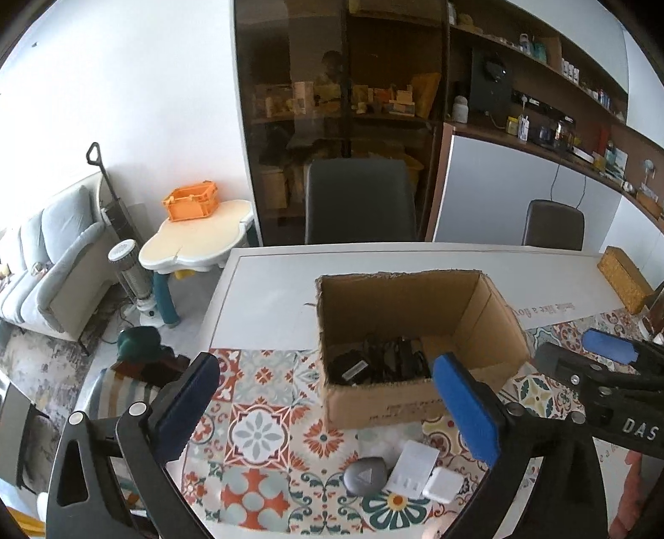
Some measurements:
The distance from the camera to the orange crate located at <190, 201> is 48.0 in.
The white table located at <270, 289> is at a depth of 20.4 in.
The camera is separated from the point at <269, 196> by 47.6 in.
